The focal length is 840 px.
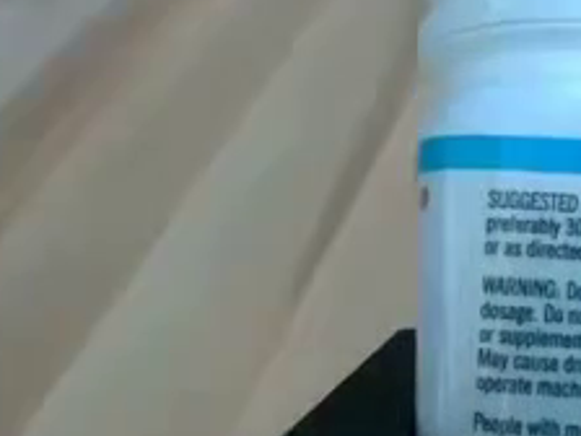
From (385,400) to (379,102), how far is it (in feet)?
0.644

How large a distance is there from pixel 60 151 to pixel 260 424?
12.1 cm

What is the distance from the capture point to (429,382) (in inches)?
3.04

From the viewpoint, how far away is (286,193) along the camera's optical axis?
0.823 feet

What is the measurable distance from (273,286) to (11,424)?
6.7 centimetres

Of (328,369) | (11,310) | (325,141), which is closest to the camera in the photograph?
(328,369)

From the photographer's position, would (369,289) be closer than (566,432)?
No

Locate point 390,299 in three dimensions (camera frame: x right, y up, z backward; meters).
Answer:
(0.026, -0.021, -0.217)

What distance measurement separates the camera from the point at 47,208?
0.869 feet

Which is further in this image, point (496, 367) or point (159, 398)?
point (159, 398)

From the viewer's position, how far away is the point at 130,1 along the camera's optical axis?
13.15 inches

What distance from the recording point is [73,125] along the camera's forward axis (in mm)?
289

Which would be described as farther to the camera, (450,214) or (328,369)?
(328,369)

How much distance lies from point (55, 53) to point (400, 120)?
127mm

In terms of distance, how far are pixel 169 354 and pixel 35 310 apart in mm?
41

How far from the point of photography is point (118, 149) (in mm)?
278

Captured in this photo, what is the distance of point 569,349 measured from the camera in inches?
2.71

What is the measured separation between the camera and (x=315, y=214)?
0.797 feet

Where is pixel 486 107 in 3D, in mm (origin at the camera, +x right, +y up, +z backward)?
(17, 10, -75)

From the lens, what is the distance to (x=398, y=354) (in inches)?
3.77

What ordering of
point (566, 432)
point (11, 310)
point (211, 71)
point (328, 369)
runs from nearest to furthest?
point (566, 432) < point (328, 369) < point (11, 310) < point (211, 71)

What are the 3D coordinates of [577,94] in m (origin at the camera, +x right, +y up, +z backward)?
(0.025, 0.011, -0.072)

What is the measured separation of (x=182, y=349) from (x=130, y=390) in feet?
0.050
